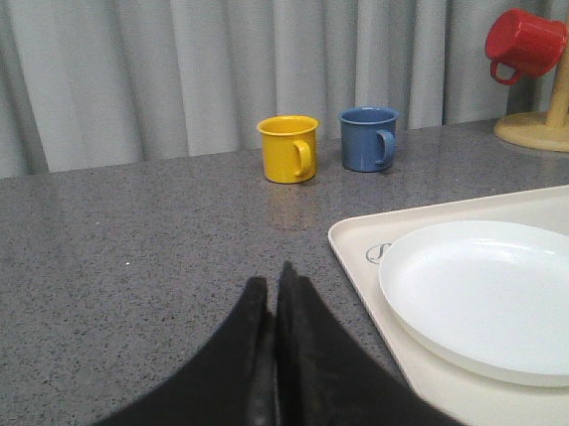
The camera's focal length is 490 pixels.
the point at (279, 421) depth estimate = 9.7 cm
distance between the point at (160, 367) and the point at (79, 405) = 5.4 cm
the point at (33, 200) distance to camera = 61.9 cm
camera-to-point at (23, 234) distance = 53.3 cm
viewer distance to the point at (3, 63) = 64.9 cm
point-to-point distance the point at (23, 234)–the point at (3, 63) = 26.9 cm
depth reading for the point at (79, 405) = 31.6 cm
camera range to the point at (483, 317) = 36.2 cm
